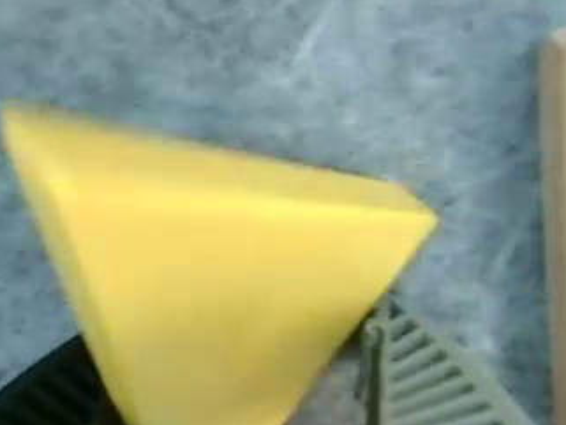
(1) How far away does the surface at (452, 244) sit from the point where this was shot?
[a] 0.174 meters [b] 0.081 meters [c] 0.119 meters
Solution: c
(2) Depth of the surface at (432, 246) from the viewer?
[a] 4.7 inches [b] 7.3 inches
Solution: a
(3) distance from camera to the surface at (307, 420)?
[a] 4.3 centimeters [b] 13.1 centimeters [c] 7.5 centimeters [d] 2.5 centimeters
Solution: b
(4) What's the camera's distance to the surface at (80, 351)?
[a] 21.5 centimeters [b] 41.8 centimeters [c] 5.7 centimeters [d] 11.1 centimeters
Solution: d
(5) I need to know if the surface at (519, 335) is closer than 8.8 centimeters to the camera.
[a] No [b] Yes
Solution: a
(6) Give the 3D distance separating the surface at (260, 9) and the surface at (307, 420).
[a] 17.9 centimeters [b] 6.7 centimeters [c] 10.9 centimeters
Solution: b
